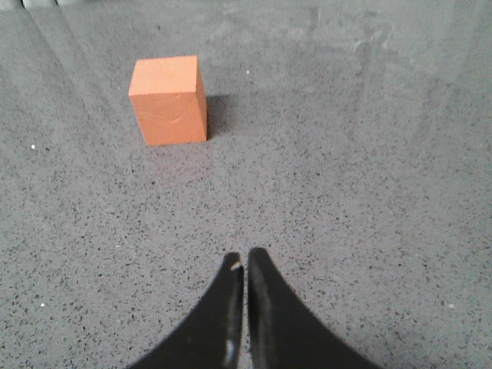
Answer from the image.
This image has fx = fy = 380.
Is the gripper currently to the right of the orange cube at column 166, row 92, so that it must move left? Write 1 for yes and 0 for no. 1
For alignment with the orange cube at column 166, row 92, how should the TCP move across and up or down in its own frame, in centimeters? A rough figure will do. Left: 7 cm; up: 2 cm.
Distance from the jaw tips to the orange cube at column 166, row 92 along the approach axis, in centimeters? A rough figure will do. 24 cm.
